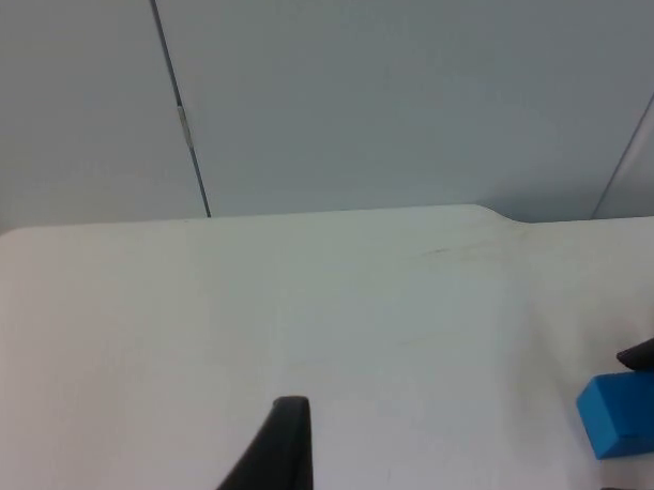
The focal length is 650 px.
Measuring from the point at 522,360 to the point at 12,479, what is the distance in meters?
0.415

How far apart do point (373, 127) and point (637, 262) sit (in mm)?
287

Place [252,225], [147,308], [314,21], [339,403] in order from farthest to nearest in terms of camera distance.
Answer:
[252,225] > [147,308] > [339,403] > [314,21]

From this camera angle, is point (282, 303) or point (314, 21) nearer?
point (314, 21)

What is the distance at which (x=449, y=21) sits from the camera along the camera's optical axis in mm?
477

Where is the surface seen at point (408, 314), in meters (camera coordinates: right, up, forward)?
(0.073, -0.062, 0.587)

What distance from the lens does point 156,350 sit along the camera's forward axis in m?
0.562

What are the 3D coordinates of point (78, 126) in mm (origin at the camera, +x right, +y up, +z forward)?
(-201, 95, 537)

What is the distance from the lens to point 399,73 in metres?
0.513

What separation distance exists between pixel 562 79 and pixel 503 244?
170mm

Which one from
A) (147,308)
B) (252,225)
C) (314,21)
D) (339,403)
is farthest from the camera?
(252,225)

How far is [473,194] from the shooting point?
646 millimetres

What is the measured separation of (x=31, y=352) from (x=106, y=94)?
0.228 meters

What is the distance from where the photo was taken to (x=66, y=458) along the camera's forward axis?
50.3 cm

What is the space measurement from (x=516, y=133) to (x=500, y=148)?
0.068 feet

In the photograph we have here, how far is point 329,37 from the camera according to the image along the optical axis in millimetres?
480

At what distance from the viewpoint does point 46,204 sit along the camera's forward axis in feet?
2.024

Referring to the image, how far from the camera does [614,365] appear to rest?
0.557 metres

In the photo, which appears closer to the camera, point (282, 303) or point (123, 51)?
point (123, 51)

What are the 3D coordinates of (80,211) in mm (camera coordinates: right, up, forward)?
(-234, 32, 630)

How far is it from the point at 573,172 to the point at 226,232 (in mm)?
337

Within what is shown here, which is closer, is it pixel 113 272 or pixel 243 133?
pixel 243 133

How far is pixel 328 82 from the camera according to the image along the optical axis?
516 millimetres
